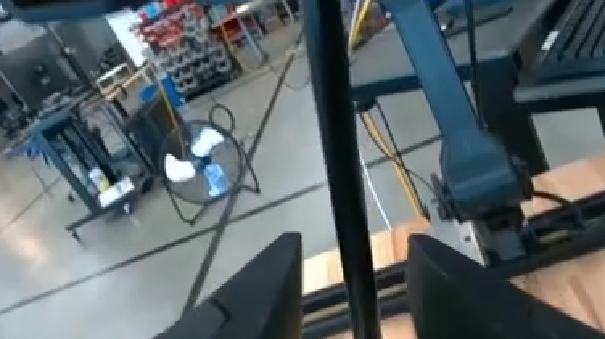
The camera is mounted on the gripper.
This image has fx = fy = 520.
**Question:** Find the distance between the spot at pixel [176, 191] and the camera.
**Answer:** 347.3 cm

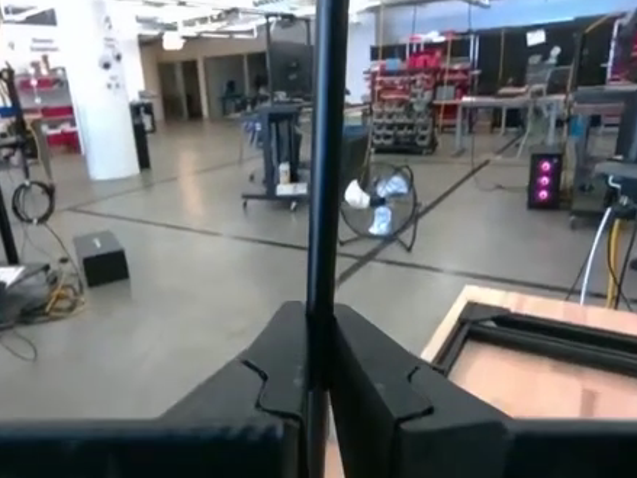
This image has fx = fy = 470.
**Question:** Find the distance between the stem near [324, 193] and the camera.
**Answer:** 9.1 cm

